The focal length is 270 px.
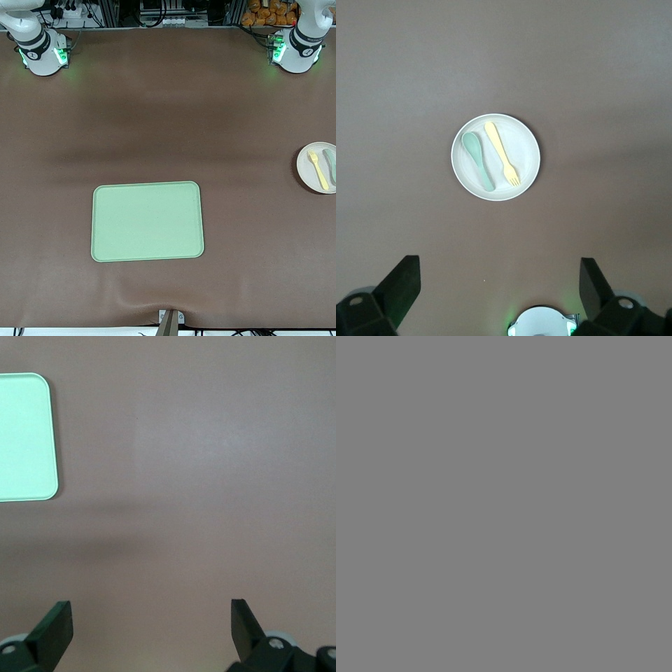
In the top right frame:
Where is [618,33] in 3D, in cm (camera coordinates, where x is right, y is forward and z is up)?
(23.3, 53.6, 27.1)

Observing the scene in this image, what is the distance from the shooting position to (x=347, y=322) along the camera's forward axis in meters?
0.098

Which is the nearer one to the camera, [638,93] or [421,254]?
[638,93]

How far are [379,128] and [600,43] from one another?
51.1 cm

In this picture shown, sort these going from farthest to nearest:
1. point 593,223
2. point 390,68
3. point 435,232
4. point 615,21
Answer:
point 435,232 → point 593,223 → point 390,68 → point 615,21

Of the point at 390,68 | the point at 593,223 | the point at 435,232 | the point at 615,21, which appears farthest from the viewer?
the point at 435,232

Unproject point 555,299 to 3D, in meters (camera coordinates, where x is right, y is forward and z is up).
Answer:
(0.134, 0.694, -0.344)

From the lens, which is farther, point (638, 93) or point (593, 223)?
point (593, 223)

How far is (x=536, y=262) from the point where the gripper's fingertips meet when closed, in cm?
54.4

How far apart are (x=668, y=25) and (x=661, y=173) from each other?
306 mm

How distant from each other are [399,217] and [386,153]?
0.162 m

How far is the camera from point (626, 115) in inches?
22.52

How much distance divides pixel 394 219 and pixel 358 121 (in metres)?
0.245

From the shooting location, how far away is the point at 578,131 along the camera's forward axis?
23.21 inches

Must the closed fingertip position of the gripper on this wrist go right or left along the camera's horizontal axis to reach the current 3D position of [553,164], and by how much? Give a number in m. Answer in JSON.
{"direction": "right", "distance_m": 0.114}

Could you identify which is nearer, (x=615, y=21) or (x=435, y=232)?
(x=615, y=21)

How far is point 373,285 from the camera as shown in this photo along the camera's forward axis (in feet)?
2.397

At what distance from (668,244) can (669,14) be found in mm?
507

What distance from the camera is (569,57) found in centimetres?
55.6

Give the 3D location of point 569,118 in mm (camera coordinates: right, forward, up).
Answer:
(143, 584, 109)

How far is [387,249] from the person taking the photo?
2.302 ft

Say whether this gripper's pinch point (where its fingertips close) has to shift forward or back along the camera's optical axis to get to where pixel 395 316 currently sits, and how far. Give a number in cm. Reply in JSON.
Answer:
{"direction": "back", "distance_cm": 3.8}

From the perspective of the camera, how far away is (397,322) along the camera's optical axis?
0.413 feet

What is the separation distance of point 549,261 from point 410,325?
0.431 metres

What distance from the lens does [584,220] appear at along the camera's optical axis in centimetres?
63.7

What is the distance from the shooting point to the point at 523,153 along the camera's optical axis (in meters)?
0.611

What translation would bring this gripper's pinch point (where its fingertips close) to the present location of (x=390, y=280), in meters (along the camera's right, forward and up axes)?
(-0.050, -0.037, 0.012)
